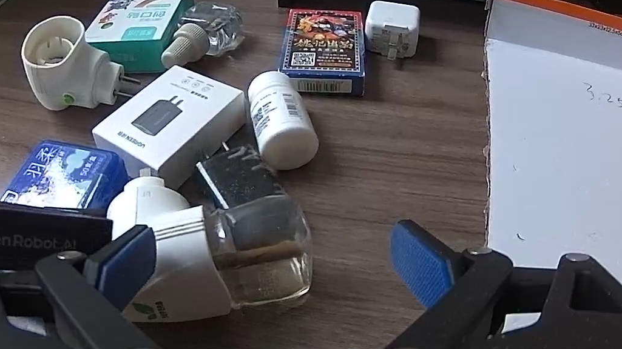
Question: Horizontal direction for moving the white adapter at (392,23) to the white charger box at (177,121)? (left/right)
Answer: left

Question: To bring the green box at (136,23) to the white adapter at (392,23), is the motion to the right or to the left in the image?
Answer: right

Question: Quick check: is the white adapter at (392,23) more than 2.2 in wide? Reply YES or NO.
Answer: NO

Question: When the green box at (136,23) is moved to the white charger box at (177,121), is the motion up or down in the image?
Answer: down

